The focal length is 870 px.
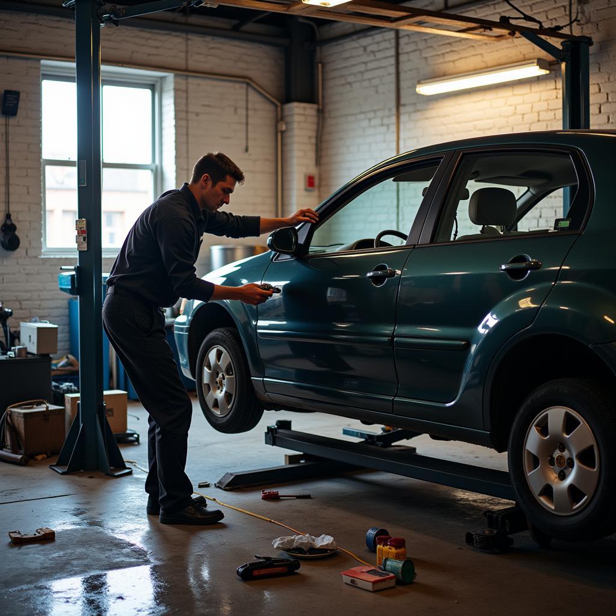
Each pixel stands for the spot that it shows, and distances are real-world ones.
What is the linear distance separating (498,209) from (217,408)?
7.31 ft

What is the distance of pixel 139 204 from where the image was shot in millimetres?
10078

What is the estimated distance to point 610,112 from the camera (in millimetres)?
7395

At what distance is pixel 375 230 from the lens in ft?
32.1

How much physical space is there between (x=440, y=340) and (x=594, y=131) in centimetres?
107

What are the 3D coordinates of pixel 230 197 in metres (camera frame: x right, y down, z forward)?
(-0.92, -1.31, 10.25)

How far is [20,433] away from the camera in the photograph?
6043 mm

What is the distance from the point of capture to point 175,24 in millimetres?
9742

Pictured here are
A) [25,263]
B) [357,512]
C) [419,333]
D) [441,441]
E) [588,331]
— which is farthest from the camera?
[25,263]

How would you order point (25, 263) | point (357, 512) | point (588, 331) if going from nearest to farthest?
point (588, 331)
point (357, 512)
point (25, 263)

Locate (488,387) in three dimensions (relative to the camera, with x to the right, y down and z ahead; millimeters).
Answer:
(740, 327, 3555)

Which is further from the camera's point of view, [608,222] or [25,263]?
[25,263]

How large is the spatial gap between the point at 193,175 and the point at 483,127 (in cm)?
473

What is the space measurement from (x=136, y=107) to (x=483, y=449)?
5.98 meters

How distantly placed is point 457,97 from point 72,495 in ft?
19.0

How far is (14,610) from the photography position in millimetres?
3148

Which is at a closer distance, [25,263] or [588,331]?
[588,331]

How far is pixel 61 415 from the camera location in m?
6.26

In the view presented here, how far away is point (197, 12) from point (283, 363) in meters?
6.56

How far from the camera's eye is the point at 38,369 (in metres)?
6.62

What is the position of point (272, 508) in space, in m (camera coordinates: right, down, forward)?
(-0.19, 1.08, 4.64)

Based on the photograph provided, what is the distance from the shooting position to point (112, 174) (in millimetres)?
9883

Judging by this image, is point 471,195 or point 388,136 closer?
point 471,195
